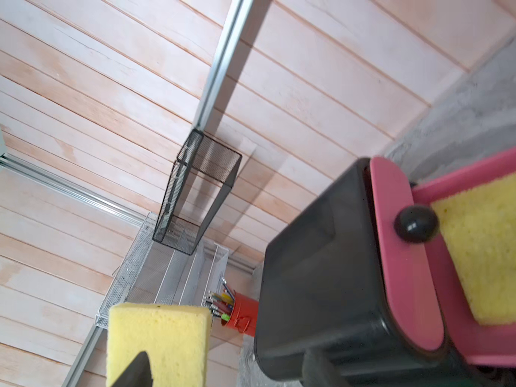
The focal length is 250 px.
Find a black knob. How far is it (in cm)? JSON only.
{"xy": [416, 221], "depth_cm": 20.4}
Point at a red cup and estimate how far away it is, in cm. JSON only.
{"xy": [243, 317], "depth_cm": 67.9}
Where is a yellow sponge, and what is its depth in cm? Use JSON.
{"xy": [168, 332], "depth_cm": 17.0}
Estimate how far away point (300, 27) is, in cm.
45.1
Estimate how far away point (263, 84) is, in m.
0.538
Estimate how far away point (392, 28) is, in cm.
41.9
